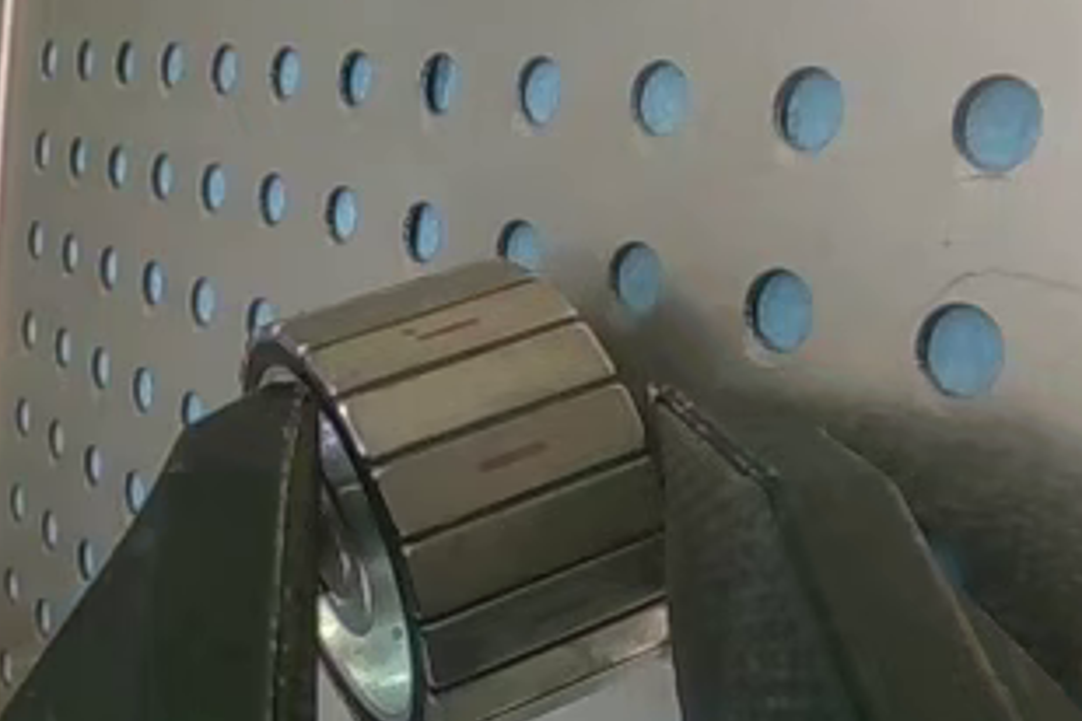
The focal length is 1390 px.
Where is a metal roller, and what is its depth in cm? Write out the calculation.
Location: (488, 470)
Edges: (410, 285), (532, 709)
Apparent size = √((532 - 410)² + (709 - 285)²) = 441 px
Real size ≈ 3.2 cm
Depth = focal length · real size / apparent size = 1390 · 3.2 / 441 = 10.1 cm
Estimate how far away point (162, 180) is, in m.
0.19
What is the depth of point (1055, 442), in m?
0.09
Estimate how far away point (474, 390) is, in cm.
9.6
